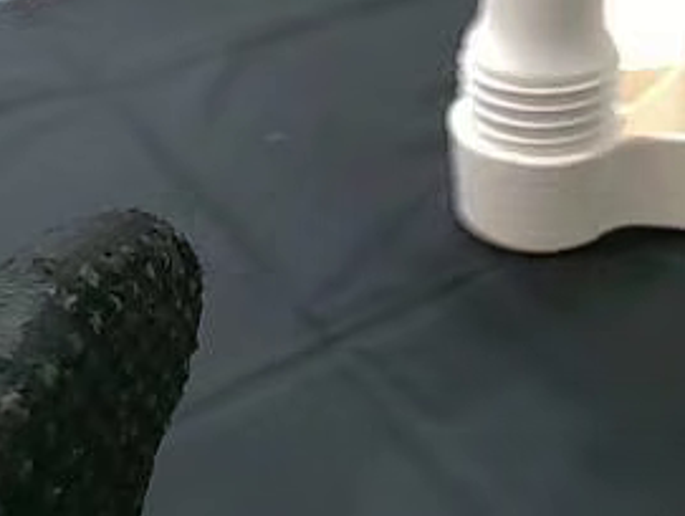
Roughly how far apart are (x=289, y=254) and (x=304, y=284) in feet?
0.050

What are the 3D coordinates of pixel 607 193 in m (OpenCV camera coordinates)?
(0.079, -0.019, 0.298)

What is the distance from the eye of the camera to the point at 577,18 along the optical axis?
0.882ft

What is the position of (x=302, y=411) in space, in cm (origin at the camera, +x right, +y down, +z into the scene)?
(-0.9, 3.7, 26.4)

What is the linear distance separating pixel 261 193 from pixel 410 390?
104 millimetres

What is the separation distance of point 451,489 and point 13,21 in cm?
32.1

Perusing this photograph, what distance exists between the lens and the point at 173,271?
9.7cm

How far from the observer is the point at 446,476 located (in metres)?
0.244

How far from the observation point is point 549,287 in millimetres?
294

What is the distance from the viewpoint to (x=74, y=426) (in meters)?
0.075

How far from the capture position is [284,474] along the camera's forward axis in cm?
24.9

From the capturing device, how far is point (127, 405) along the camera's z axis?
0.278ft

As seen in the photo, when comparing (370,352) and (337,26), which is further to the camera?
(337,26)

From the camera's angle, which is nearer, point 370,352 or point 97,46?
point 370,352

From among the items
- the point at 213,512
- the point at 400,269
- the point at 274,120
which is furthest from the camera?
the point at 274,120

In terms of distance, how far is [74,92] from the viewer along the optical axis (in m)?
0.406

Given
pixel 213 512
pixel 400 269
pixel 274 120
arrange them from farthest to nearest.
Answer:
1. pixel 274 120
2. pixel 400 269
3. pixel 213 512

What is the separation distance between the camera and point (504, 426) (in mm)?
254

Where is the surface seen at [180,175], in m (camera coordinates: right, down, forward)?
(-0.054, -0.029, 0.354)

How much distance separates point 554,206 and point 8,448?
0.787 ft

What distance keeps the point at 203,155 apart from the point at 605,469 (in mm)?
185

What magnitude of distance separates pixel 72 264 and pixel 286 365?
196mm
